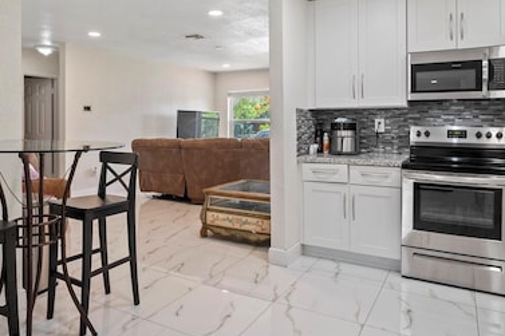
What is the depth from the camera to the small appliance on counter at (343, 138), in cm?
343.6
